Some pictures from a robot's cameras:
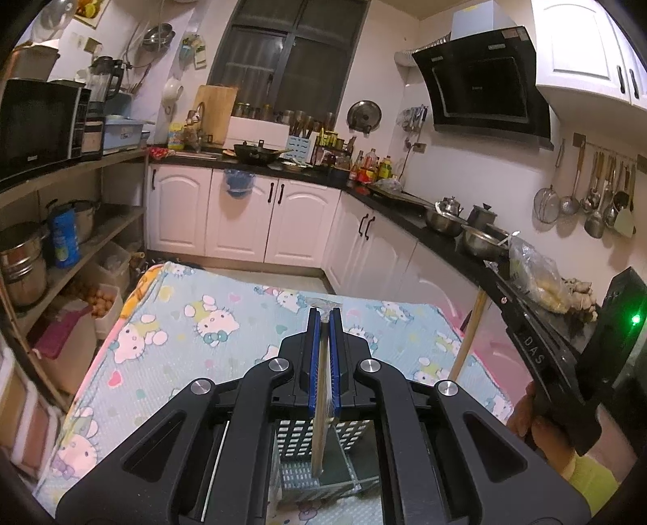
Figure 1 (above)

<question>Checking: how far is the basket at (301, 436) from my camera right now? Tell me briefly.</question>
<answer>It's 0.206 meters away.</answer>
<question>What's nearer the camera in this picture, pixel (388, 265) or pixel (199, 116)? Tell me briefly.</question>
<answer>Should be pixel (388, 265).</answer>
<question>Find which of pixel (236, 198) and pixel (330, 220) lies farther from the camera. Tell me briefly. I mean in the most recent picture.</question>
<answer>That would be pixel (330, 220).</answer>
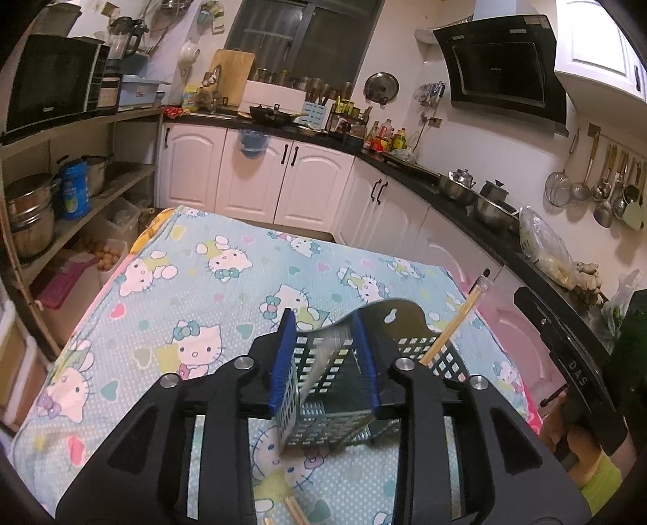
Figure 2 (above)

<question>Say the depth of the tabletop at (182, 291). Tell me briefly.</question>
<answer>Close to 0.336 meters.</answer>
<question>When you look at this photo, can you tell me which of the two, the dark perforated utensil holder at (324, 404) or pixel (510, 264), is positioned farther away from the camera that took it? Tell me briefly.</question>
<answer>Probably pixel (510, 264).</answer>
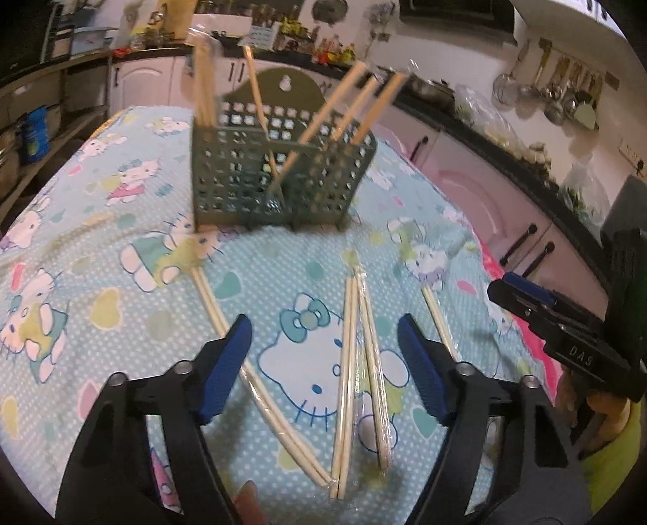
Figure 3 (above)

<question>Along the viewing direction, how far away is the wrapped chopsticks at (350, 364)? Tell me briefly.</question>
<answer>Its depth is about 0.178 meters.</answer>
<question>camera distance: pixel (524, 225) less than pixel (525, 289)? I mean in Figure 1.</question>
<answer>No</answer>
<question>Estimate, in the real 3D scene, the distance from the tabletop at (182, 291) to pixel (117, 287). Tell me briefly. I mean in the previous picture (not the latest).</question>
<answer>Around 0.114 meters, point to point.</answer>
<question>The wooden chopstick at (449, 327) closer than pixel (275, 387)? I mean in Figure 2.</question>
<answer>No</answer>
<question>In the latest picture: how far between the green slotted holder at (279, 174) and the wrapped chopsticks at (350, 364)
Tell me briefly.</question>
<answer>It's about 0.182 meters.</answer>
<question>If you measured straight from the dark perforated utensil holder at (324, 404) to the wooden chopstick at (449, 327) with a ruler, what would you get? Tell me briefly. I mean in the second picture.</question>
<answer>roughly 0.167 meters</answer>
